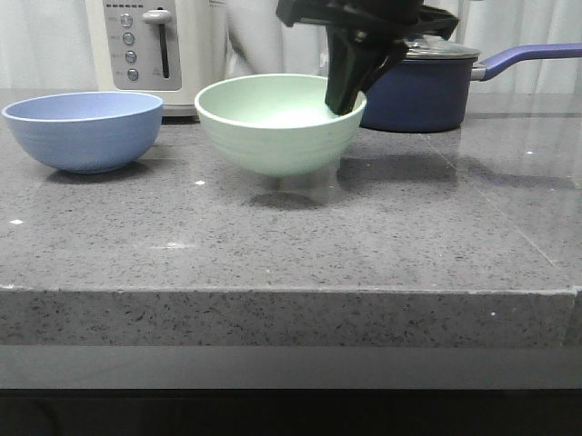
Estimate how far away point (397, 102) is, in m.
0.529
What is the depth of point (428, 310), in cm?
24.8
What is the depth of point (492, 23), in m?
0.786
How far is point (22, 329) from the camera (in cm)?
25.3
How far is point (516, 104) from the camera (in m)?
0.855
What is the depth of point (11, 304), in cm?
24.7
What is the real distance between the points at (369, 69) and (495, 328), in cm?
21.1
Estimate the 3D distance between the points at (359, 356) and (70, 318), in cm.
17.4
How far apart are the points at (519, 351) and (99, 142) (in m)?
0.347
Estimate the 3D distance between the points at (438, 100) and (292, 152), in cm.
29.7
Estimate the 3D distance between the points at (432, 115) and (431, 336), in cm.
35.2
